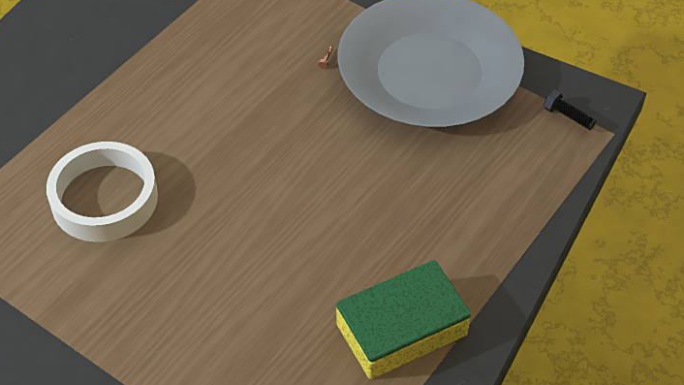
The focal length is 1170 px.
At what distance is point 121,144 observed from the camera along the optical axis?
104.2 centimetres

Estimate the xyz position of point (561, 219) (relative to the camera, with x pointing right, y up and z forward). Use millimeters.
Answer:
(192, -24, 1022)

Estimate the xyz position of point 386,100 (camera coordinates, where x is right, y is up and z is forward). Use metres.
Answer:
(0.041, 0.086, 1.094)

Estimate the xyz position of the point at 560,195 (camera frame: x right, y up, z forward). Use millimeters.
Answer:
(194, -3, 1037)

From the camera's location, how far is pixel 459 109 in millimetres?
1089

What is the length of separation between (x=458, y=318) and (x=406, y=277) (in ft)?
0.181

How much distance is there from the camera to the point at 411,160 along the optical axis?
106.2cm

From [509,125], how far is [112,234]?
37.4 centimetres

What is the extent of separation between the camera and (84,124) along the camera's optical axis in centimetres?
108.7

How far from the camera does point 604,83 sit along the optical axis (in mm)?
1121

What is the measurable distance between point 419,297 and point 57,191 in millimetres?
331

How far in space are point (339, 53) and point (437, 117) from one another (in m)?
0.116

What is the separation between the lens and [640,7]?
2.076 metres

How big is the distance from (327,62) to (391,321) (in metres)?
0.312

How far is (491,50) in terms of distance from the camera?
44.60 inches

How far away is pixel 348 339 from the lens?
36.90 inches

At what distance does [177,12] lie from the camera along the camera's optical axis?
118.1cm

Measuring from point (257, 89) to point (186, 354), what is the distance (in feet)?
0.953
